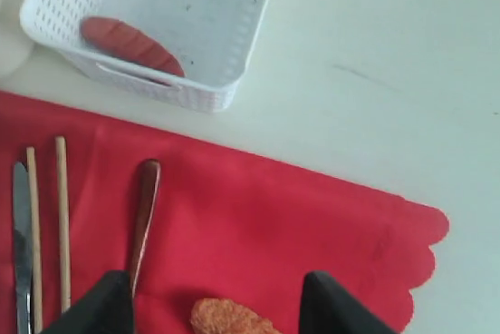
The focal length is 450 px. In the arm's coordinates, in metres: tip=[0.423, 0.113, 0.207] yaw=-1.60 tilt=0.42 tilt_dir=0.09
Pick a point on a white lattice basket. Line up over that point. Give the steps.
White lattice basket: at (205, 20)
Where the gripper would land: (225, 242)
Gap right in the picture ≈ -0.021 m
Gap up in the picture ≈ 0.179 m
Picture right, in the arm's axes = (cos(yaw), sin(yaw)) = (cos(-1.60), sin(-1.60)) = (-0.029, -1.000)
Picture up, in the arm's axes = (-sin(yaw), cos(yaw)) = (1.000, -0.029)
Move = gap right × picture right + gap up × picture up = -0.021 × (-0.029, -1.000) + 0.179 × (1.000, -0.029) = (0.180, 0.016) m
Target = tip + move = (0.423, 0.113) + (0.180, 0.016) = (0.603, 0.129) m
Length of the move = √(0.180² + 0.016²) = 0.181 m
Already lined up (within 0.02 m)? 0.181 ≥ 0.02, so no
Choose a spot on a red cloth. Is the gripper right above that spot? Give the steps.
Red cloth: at (245, 223)
Where the gripper would land: (225, 242)
Gap right in the picture ≈ 0.015 m
Gap up in the picture ≈ 0.015 m
Picture right, in the arm's axes = (cos(yaw), sin(yaw)) = (cos(-1.60), sin(-1.60)) = (-0.029, -1.000)
Picture up, in the arm's axes = (-sin(yaw), cos(yaw)) = (1.000, -0.029)
Move = gap right × picture right + gap up × picture up = 0.015 × (-0.029, -1.000) + 0.015 × (1.000, -0.029) = (0.015, -0.015) m
Target = tip + move = (0.423, 0.113) + (0.015, -0.015) = (0.438, 0.098) m
Length of the move = √(0.015² + (-0.015)²) = 0.021 m
Lined up (within 0.02 m)? 0.021 ≥ 0.02, so no
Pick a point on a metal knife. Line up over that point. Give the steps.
Metal knife: at (22, 201)
Where the gripper would land: (225, 242)
Gap right in the picture ≈ -0.158 m
Gap up in the picture ≈ 0.028 m
Picture right, in the arm's axes = (cos(yaw), sin(yaw)) = (cos(-1.60), sin(-1.60)) = (-0.029, -1.000)
Picture up, in the arm's axes = (-sin(yaw), cos(yaw)) = (1.000, -0.029)
Move = gap right × picture right + gap up × picture up = -0.158 × (-0.029, -1.000) + 0.028 × (1.000, -0.029) = (0.033, 0.157) m
Target = tip + move = (0.423, 0.113) + (0.033, 0.157) = (0.456, 0.270) m
Length of the move = √(0.033² + 0.157²) = 0.160 m
Already lined up (within 0.02 m)? 0.160 ≥ 0.02, so no
